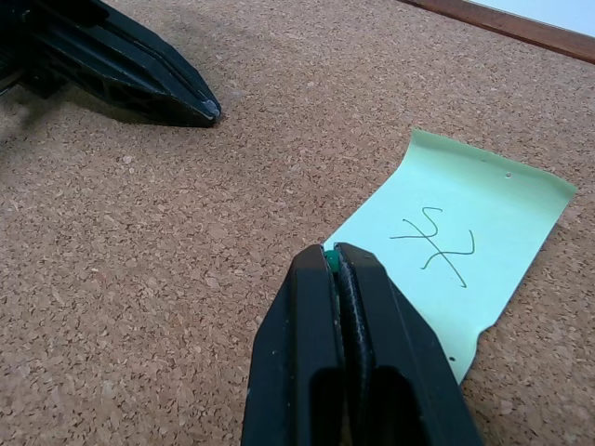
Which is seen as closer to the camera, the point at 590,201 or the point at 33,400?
the point at 33,400

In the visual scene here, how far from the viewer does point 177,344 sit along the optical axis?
9.8 cm

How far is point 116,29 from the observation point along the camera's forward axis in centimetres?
13.6

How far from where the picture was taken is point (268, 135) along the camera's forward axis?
0.479 feet

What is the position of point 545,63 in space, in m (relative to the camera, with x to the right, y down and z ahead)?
(0.118, -0.074, 0.167)

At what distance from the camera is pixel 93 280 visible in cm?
11.1

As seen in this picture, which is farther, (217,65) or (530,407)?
(217,65)

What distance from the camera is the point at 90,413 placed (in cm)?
8.9

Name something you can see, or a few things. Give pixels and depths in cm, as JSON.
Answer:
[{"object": "green pushpin", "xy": [327, 253], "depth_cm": 9.6}]

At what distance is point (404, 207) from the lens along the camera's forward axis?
121 mm

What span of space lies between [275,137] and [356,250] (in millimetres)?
69

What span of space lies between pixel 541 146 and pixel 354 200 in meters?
0.076

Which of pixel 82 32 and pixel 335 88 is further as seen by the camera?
pixel 335 88

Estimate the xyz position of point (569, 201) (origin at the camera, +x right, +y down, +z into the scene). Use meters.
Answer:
(0.092, -0.008, 0.120)

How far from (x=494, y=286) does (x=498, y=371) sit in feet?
0.076

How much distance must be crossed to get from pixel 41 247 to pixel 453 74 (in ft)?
0.587

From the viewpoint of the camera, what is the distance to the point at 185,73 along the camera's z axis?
14.4cm

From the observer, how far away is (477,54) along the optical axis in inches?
6.85
